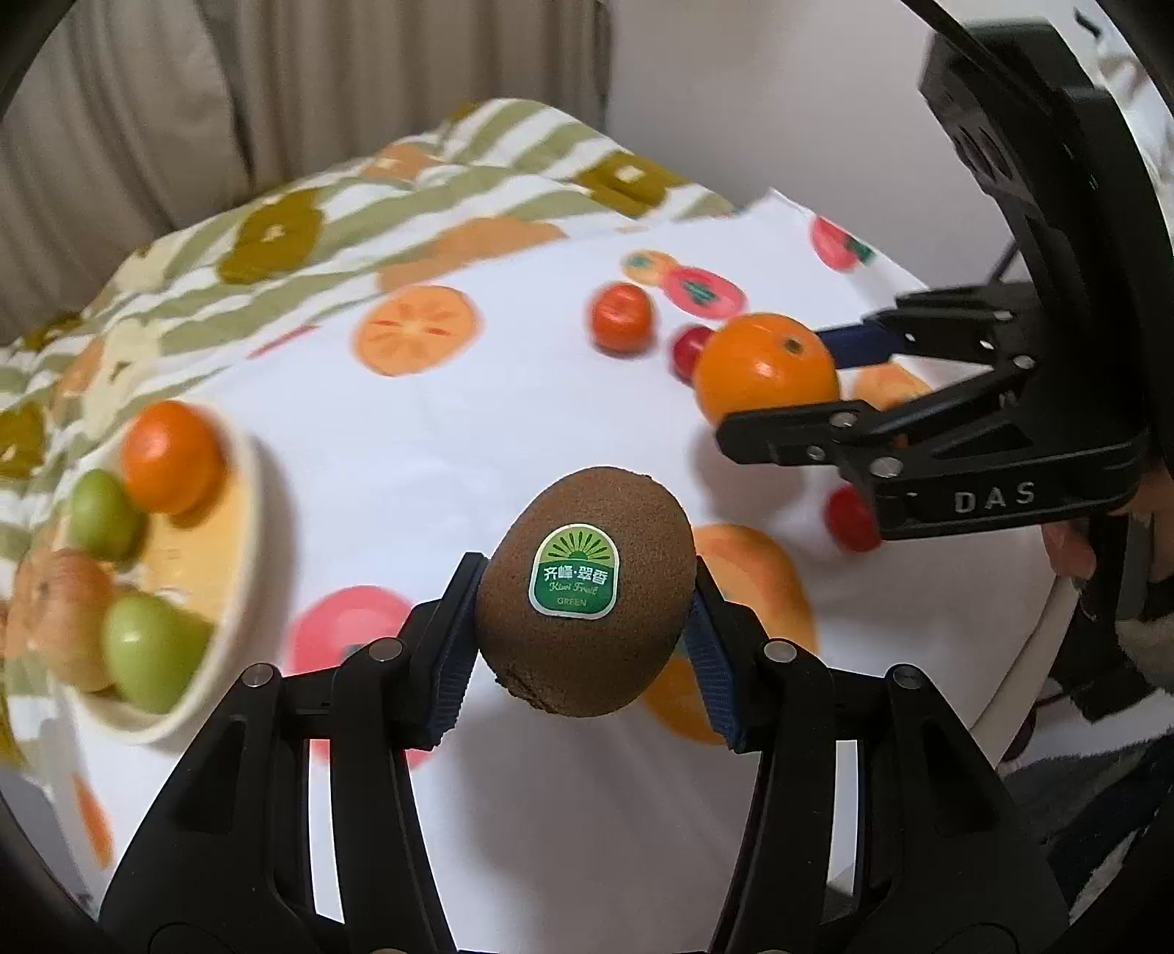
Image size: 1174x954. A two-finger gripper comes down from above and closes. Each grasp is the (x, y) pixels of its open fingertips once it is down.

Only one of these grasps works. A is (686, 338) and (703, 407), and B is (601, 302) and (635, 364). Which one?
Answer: B

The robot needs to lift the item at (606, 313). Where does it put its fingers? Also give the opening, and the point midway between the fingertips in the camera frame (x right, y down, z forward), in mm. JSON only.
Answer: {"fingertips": [[561, 327], [676, 336]], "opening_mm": 67, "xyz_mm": [21, -70, 258]}

